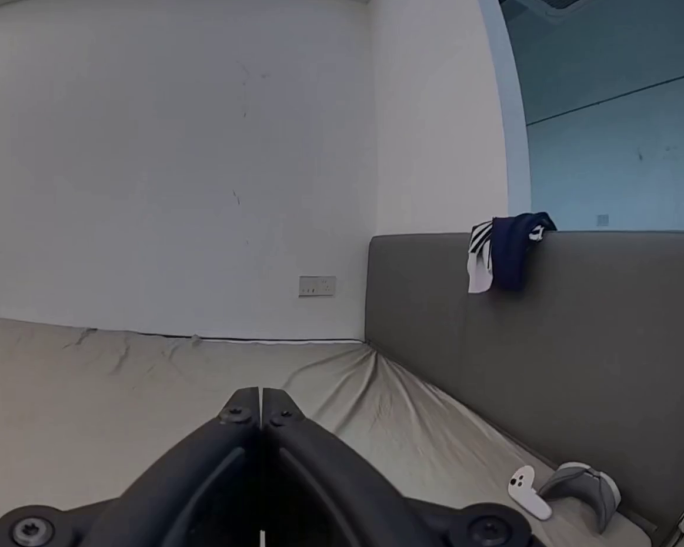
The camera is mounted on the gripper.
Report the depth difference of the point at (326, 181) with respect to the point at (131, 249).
~0.29 meters
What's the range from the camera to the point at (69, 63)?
~1.01 meters
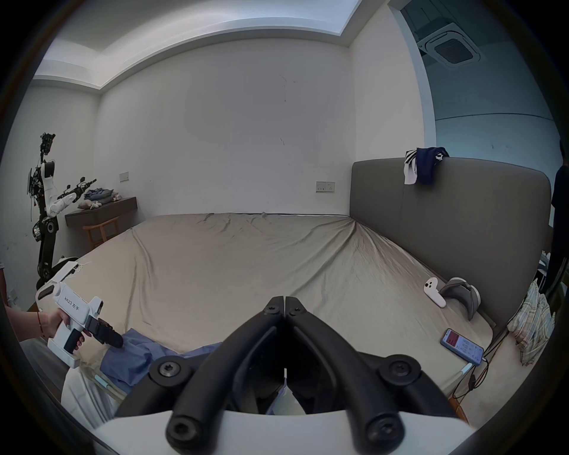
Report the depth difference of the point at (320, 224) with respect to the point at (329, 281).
~0.65 meters
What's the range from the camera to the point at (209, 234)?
~0.99 meters
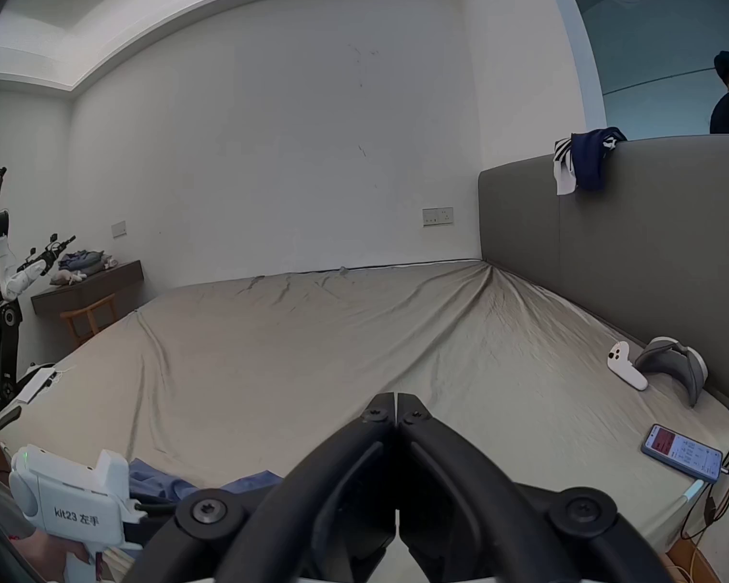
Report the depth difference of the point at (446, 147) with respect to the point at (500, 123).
~0.27 meters
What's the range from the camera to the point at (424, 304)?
~0.90 meters
